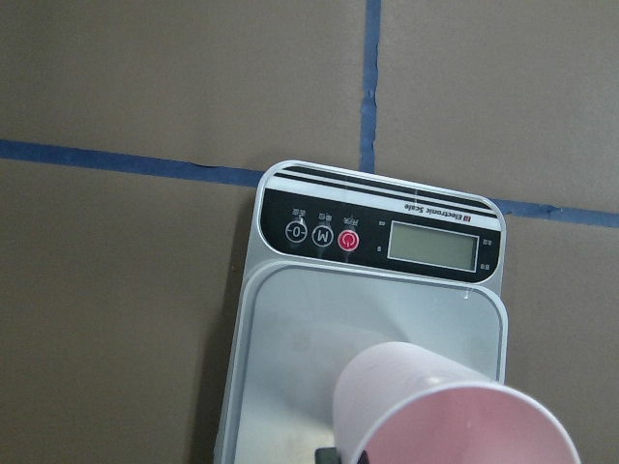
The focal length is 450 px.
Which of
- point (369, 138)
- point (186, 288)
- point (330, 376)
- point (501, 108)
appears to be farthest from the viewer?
point (501, 108)

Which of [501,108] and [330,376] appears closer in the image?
[330,376]

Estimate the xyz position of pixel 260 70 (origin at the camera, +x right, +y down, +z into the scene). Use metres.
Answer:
(-0.029, -0.096, 0.263)

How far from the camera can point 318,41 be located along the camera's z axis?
10.68 inches

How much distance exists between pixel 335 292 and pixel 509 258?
12.9 cm

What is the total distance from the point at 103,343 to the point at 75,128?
0.115 metres

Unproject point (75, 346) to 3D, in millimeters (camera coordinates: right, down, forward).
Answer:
(-120, 58, 231)

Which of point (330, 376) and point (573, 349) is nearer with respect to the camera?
point (330, 376)

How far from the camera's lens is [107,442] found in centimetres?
23.0

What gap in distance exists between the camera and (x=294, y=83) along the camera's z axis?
0.266m

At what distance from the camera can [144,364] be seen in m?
0.237

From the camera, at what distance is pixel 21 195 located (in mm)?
231

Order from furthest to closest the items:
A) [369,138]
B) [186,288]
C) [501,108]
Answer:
[501,108]
[369,138]
[186,288]

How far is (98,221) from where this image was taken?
0.780 feet

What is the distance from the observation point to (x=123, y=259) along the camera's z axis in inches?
9.40

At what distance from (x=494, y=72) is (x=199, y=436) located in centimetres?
28.6

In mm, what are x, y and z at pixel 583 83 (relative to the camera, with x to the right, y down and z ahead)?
(189, -104, 309)

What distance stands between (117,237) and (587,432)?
0.313m

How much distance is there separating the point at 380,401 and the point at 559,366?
0.173 metres

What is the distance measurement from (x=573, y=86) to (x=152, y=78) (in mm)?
274

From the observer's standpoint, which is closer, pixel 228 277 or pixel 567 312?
pixel 228 277

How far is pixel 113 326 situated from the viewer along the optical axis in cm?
23.5

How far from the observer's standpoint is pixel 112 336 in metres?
0.235
